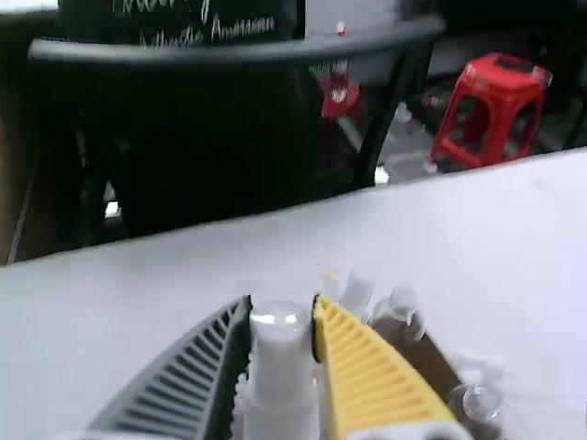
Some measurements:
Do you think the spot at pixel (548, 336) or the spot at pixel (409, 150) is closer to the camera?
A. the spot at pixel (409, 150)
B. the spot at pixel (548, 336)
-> B
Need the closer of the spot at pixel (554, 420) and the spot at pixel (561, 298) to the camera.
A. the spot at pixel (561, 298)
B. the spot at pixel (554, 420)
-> B
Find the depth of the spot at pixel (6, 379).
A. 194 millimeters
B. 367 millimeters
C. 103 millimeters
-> B
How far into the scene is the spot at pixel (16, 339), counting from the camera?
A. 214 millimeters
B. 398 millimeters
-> B
